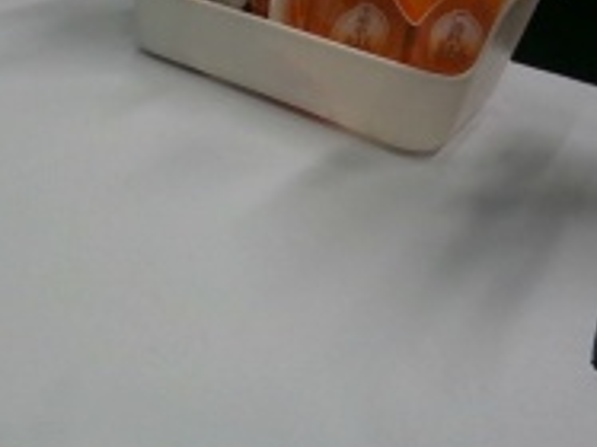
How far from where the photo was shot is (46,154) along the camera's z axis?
1.069 feet

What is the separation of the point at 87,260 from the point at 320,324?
0.095 m

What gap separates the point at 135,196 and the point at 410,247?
0.127 meters

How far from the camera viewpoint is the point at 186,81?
426mm

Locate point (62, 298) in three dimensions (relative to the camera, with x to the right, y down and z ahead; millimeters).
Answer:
(-87, 28, 248)

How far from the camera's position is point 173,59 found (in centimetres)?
43.7

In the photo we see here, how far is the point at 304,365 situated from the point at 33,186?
14.9 cm

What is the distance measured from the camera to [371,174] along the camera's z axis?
37.3 centimetres

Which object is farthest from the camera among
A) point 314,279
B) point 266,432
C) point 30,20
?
point 30,20

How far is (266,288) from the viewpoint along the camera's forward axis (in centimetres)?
27.8

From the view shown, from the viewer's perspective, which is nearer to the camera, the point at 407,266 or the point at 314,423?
the point at 314,423

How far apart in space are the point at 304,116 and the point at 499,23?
4.57 inches

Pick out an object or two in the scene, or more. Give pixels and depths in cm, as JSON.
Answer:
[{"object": "white plastic bin", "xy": [327, 68], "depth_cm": 38.6}]

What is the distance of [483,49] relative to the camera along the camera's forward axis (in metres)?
0.369

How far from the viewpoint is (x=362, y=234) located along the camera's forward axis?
323 millimetres

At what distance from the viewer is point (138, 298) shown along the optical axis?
10.11 inches

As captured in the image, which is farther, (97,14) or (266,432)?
(97,14)

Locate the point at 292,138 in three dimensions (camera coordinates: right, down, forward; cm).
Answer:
(-0.5, -4.7, 39.0)
